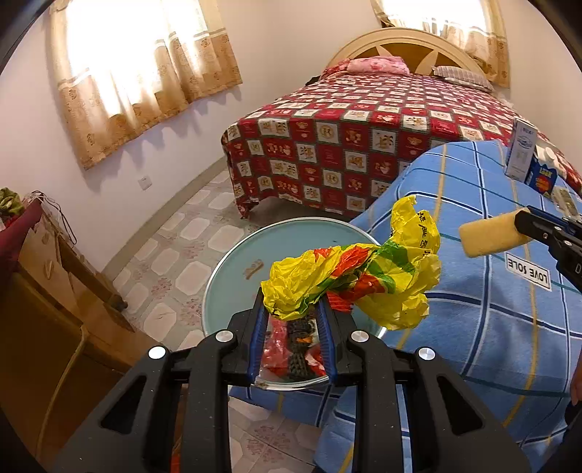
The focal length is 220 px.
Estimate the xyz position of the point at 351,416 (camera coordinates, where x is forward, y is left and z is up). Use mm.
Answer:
(182, -66, -194)

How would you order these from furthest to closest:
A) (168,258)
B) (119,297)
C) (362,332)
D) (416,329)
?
(168,258), (119,297), (416,329), (362,332)

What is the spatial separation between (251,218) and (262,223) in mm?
102

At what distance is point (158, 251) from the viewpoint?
1.310 meters

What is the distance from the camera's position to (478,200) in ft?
0.835

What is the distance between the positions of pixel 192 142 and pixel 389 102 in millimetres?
1495

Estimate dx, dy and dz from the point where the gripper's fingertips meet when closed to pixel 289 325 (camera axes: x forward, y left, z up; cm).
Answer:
(18.4, 0.3, -9.2)

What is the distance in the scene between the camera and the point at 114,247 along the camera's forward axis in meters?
1.204

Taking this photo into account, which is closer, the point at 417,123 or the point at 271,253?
the point at 271,253

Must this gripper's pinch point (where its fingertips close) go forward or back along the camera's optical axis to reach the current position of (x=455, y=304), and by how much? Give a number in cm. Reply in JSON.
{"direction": "forward", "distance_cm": 3.8}

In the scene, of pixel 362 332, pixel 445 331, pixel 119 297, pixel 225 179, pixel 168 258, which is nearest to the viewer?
pixel 362 332

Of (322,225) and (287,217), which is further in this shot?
(287,217)

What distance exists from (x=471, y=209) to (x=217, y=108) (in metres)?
2.031

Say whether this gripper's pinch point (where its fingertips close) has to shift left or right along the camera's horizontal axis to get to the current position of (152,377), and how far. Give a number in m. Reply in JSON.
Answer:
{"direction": "left", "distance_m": 0.042}

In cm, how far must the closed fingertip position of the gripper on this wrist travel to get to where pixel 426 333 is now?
15.1

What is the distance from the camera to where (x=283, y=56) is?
2.117 meters

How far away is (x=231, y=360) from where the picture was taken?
0.222ft

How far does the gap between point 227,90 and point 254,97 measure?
15.69 inches

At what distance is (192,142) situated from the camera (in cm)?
158.3

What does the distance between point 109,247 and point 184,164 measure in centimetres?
87.6

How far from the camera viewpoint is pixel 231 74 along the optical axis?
1.575 meters

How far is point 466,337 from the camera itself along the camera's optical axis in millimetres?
145

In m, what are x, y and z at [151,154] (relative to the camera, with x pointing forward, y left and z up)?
(1.301, 1.000, 0.609)

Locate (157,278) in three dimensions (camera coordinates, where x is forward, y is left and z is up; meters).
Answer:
(1.140, 0.789, -0.230)

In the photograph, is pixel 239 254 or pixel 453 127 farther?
pixel 453 127

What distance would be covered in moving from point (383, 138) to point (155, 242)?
4.933 ft

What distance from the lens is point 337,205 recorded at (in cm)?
94.4
